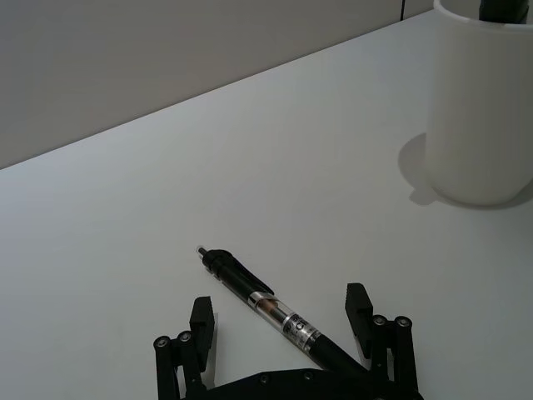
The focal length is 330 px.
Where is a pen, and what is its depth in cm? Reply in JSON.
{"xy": [219, 262], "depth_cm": 20.9}
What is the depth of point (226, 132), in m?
0.313
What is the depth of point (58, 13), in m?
0.290
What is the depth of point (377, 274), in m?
0.203
